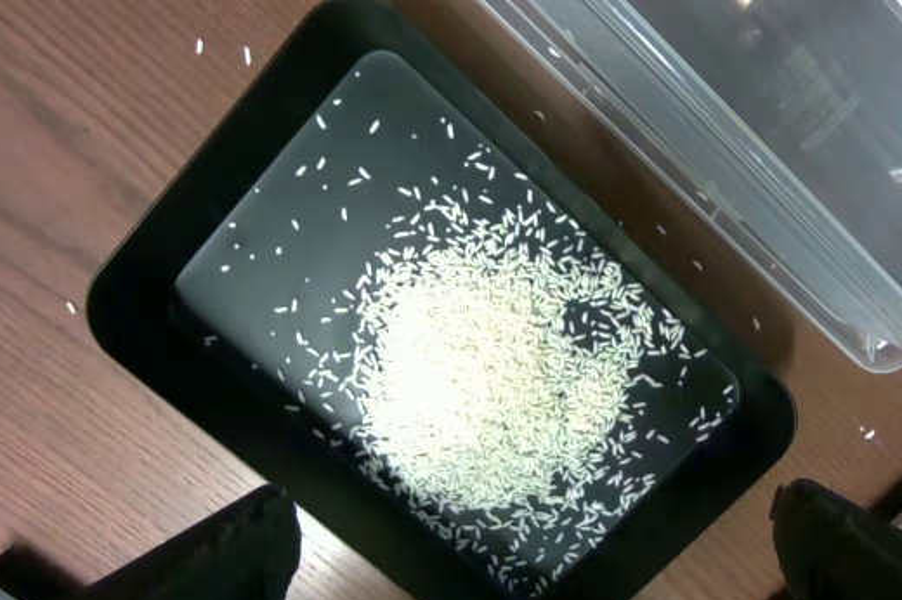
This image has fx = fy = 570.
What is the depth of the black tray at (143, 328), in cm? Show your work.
Real size ≈ 27.8 cm
Edges: (205, 145), (690, 540)
Size in the image = sqrt((690 - 205)^2 + (540 - 145)^2) = 625 px
Distance = focal length * real size / size in the image = 570 * 27.8 / 625 = 25.4 cm
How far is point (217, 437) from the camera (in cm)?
24.5
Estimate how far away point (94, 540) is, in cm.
29.4
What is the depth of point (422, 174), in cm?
26.1
